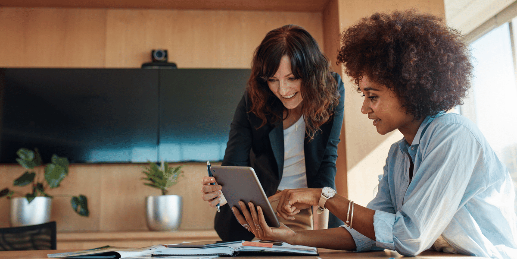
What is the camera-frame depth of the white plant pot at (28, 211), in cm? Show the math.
Edges: (10, 211), (51, 211)
Actual size across the line of sight ≈ 30.0 cm
Apparent size = 51 - 10 = 41 px
Focal length ≈ 380 px
Depth = focal length * actual size / apparent size = 380 * 30.0 / 41 = 278.0 cm
